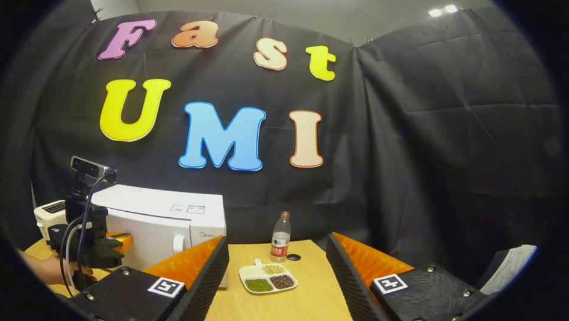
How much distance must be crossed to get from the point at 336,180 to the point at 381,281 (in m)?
0.879

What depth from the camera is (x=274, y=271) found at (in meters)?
0.507

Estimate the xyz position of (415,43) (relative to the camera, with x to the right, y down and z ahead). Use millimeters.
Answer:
(678, -667, 642)

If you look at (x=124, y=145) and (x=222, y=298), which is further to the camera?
(x=124, y=145)

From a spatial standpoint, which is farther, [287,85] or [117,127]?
[287,85]

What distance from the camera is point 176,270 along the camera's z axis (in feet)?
0.278

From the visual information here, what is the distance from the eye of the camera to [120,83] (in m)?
0.557

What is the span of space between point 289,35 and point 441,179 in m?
1.134

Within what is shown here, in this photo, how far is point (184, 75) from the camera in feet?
2.242

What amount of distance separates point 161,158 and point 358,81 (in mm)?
1104

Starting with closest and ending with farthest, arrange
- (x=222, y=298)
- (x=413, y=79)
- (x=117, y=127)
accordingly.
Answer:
(x=222, y=298) < (x=117, y=127) < (x=413, y=79)

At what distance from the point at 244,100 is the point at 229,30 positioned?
1.578 feet

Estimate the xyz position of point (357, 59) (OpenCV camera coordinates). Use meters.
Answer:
(0.479, -0.731, 1.032)

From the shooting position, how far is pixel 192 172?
2.277ft

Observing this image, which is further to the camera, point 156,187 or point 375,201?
point 375,201

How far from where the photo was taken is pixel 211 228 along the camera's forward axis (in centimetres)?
37.0

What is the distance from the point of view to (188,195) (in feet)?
2.002

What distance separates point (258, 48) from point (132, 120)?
70.4cm

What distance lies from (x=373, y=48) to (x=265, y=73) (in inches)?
28.98

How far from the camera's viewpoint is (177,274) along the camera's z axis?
80 mm

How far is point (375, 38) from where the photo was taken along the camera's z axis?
90.3cm

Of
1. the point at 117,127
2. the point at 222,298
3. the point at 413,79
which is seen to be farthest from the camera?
the point at 413,79

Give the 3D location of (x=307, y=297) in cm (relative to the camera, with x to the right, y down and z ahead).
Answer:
(6.5, 40.7, 38.7)
